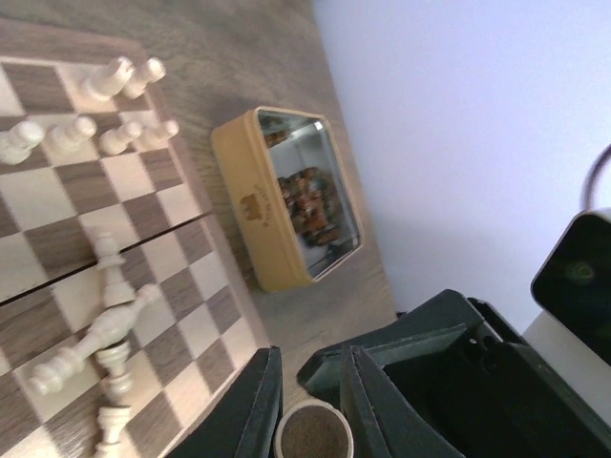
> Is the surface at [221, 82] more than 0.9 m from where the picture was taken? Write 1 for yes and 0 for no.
0
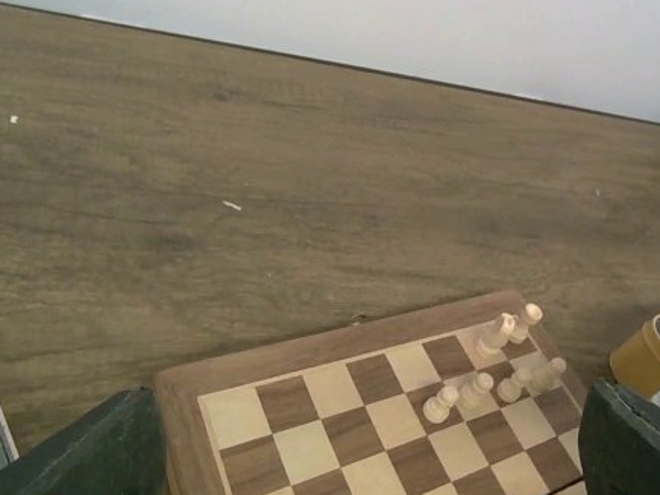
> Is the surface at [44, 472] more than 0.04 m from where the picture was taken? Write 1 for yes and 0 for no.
1
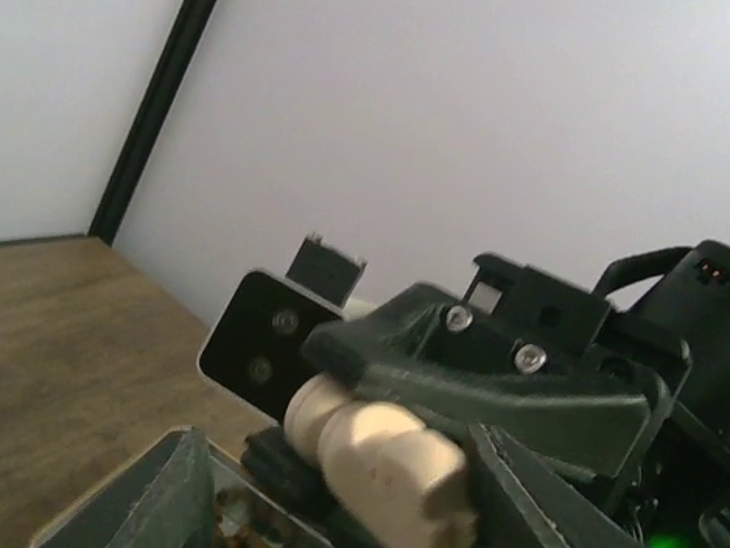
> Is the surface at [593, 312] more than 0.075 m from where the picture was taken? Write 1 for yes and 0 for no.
1
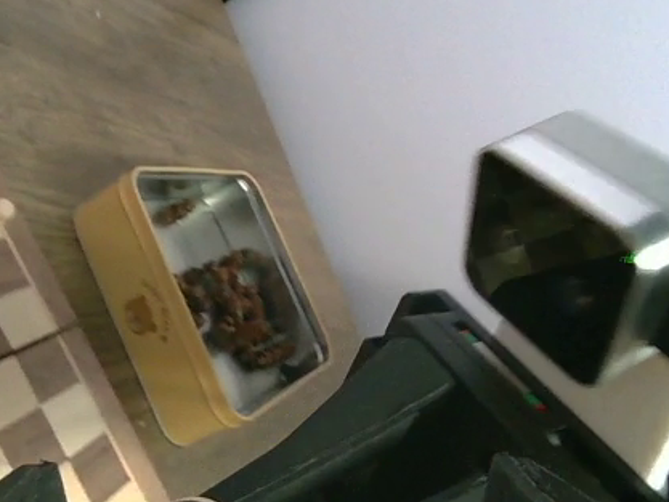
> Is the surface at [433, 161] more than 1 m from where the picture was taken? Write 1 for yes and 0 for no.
0
